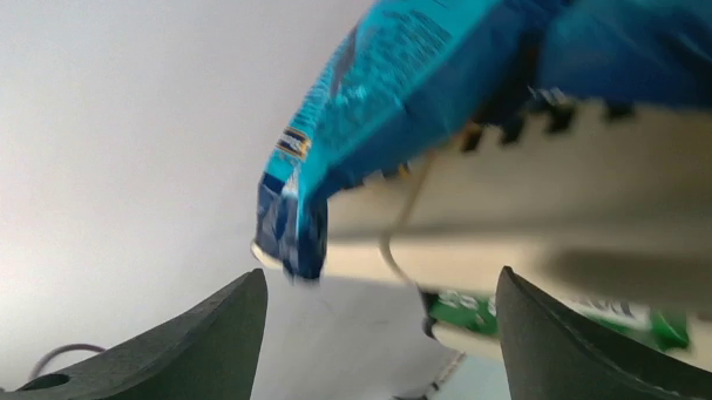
- In this wrist-cam shot, is the teal bag @ [435, 56] on the left or the right side of the fingers?
- Pretty sure it's right.
- Along the direction of approach, how far does the teal bag @ [435, 56] lie ahead of the tips?
- Around 7.2 cm to go.
